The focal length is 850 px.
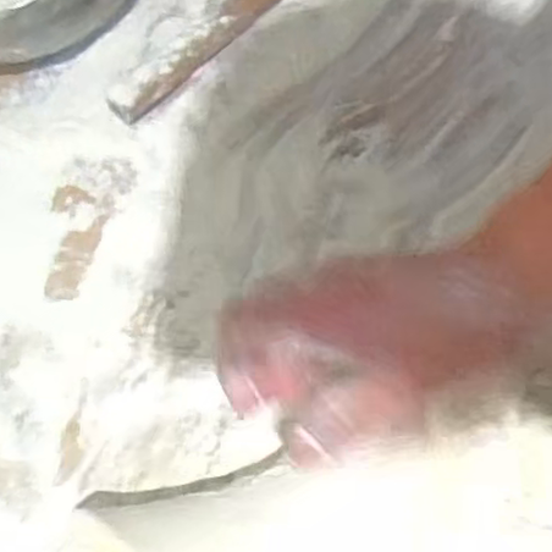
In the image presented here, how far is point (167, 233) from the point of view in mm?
474

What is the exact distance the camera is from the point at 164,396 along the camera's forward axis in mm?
450

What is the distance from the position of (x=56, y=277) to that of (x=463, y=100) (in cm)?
25.9

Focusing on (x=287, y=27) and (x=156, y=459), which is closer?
(x=156, y=459)

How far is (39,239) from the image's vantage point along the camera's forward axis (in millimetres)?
483

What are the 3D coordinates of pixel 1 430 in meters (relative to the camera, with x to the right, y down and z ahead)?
(-0.142, 0.080, 0.450)

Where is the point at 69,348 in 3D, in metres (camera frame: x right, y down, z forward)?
(-0.111, 0.039, 0.461)

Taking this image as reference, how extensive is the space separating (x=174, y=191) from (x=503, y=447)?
0.235 metres

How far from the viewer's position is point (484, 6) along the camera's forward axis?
52.6 cm

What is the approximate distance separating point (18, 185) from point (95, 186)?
45mm

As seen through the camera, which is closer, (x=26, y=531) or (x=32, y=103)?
(x=26, y=531)

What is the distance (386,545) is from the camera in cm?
34.5

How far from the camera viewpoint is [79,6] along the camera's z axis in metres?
0.461

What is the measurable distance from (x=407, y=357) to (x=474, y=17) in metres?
0.295

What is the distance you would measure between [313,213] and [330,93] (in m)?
0.078

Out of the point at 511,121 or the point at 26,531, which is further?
the point at 511,121

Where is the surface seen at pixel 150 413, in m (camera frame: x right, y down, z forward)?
(-0.065, 0.071, 0.448)

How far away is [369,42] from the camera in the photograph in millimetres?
513

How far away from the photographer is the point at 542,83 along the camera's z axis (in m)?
0.505

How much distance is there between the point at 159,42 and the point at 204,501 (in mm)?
276

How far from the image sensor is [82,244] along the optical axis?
1.573 ft
